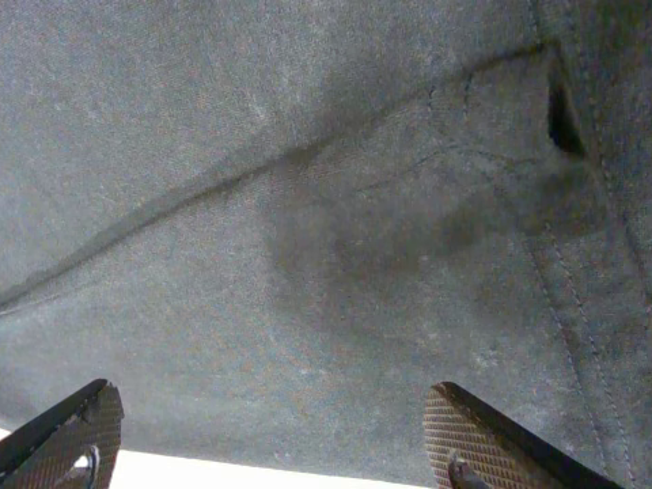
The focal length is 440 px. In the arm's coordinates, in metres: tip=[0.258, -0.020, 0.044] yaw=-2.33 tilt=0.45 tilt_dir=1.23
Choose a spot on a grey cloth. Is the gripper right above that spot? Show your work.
Grey cloth: at (273, 209)
Where the gripper would land: (342, 266)
Error right in the picture ≈ -0.022 m
Error up in the picture ≈ 0.015 m
Picture right, in the arm's axes = (cos(yaw), sin(yaw)) = (cos(-2.33), sin(-2.33)) = (-0.688, -0.725)
Picture up, in the arm's axes = (-sin(yaw), cos(yaw)) = (0.725, -0.688)
Move = error right × picture right + error up × picture up = -0.022 × (-0.688, -0.725) + 0.015 × (0.725, -0.688) = (0.026, 0.006) m
New position = tip + move = (0.258, -0.020) + (0.026, 0.006) = (0.284, -0.014) m
Distance to move = √(0.026² + 0.006²) = 0.027 m
Lined up (within 0.02 m)? 0.027 ≥ 0.02, so no
